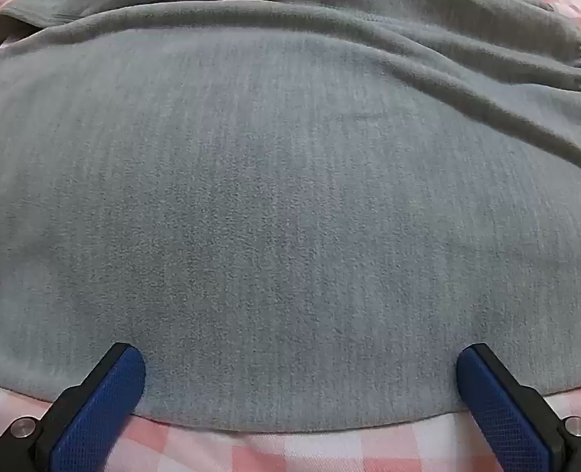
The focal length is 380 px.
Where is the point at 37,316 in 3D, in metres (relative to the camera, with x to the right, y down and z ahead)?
(-0.076, 0.024, 0.092)

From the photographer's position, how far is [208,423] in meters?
0.084

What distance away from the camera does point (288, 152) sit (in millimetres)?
114

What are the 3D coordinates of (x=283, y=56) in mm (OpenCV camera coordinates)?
(-3, -72, 138)

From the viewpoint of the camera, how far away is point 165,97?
0.406 ft

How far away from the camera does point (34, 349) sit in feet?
0.291

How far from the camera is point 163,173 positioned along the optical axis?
0.109m

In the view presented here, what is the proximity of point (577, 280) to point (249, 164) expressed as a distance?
0.367 ft

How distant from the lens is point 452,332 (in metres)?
0.094

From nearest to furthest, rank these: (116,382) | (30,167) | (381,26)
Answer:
(116,382) → (30,167) → (381,26)

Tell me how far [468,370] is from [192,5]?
18.5 centimetres

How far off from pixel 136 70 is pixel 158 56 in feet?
0.037

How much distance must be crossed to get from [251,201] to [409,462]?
84mm

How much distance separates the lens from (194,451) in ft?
0.270

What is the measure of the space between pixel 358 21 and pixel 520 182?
0.100m

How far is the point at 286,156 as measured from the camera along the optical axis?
0.113 m

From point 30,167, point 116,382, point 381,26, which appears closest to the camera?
point 116,382

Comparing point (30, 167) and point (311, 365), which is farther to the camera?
point (30, 167)

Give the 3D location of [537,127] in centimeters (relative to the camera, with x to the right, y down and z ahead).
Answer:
(9.9, -4.4, 12.3)

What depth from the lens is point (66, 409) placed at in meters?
0.067

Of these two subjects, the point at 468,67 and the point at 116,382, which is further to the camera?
the point at 468,67

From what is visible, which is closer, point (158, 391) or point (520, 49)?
point (158, 391)

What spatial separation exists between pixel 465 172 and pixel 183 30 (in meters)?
0.132
